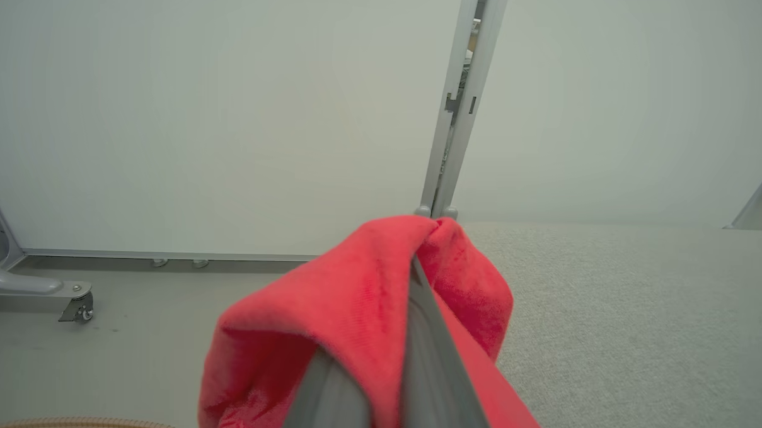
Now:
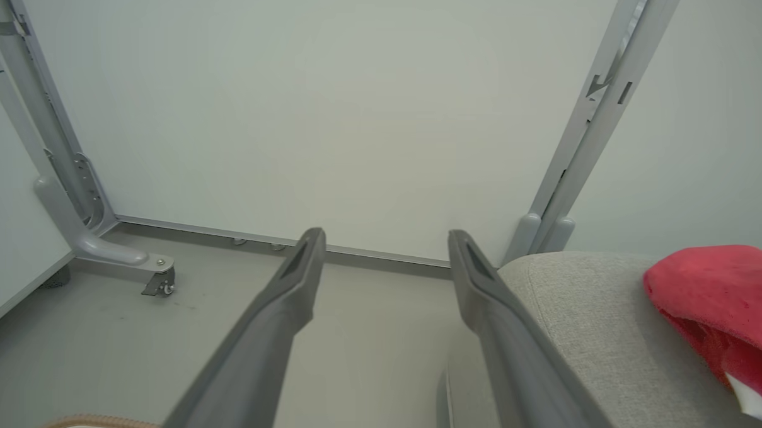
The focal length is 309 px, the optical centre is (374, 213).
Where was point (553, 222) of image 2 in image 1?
[441, 211]
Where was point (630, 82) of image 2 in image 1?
[475, 97]
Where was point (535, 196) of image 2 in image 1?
[422, 192]
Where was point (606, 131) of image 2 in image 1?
[465, 135]
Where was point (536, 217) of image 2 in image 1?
[426, 208]
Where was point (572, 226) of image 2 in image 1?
[456, 212]
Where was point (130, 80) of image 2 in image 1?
[36, 110]
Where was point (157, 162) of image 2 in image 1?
[67, 188]
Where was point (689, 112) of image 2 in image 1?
[521, 116]
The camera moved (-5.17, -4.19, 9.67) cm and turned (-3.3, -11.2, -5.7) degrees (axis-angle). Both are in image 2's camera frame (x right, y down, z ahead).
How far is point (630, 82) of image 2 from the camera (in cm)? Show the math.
In image 1: (475, 97)
Lens distortion: too large to triangulate
Estimated depth: about 46.8 cm
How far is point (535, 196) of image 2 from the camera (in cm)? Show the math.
In image 1: (422, 192)
Lens distortion: small
Without the rotation = (422, 192) rotated by (3.3, 11.2, 5.7) degrees = (490, 181)
Disparity in x = 490 - 535 = -45 px
Pixels from centre = 490 - 374 = 116 px
Depth = (focal length * move right - pixels from centre * move ahead) / disparity = (309 * (-5.17) - 116 * 9.67) / (-45) = (-1597.53 - 1121.72) / (-45) = -2719.25 / (-45) = 60.4 cm
